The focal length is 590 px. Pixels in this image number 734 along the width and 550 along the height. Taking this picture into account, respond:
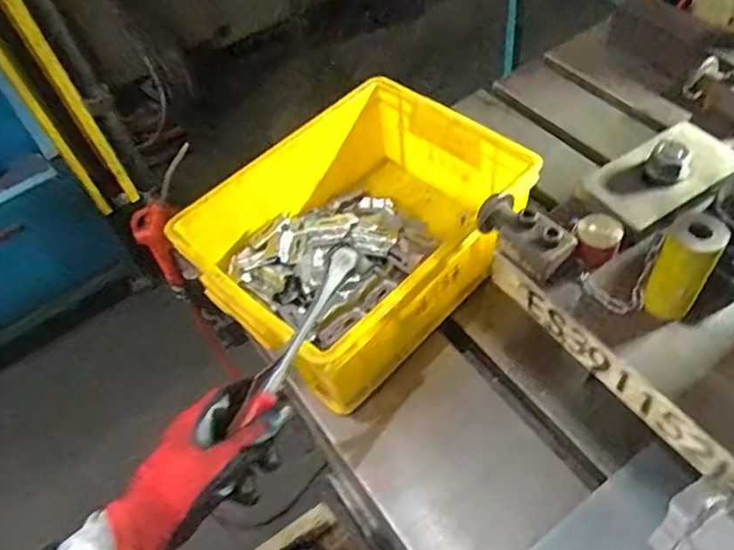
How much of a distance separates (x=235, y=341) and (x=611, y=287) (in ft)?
1.723

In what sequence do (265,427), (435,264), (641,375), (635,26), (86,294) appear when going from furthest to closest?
1. (86,294)
2. (635,26)
3. (435,264)
4. (641,375)
5. (265,427)

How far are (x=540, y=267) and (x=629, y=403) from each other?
0.459 ft

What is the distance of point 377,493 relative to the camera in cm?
58.1

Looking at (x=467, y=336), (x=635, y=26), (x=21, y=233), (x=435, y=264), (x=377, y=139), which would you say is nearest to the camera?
(x=435, y=264)

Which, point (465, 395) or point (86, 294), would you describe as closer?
point (465, 395)

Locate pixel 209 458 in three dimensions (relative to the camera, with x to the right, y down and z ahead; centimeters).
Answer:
(-10.7, 12.5, 40.8)

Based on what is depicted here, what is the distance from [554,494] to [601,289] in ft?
0.654

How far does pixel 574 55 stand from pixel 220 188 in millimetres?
611

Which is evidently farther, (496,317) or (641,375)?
(496,317)

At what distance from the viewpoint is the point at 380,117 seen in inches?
31.31

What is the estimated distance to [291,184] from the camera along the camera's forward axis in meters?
0.732

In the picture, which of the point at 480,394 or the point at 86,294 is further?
the point at 86,294

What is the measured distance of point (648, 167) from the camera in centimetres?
56.3

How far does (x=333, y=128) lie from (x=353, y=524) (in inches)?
20.55

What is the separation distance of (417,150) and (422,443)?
0.365 m

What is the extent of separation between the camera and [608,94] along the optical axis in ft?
3.036

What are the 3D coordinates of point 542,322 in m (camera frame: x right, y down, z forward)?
(0.167, 0.045, 0.555)

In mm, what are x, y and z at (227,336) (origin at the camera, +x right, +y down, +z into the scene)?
(-194, 85, 835)

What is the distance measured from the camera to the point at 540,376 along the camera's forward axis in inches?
25.02

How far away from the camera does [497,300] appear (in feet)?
2.230

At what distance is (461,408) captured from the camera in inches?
24.20

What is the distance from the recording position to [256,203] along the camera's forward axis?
70.7cm
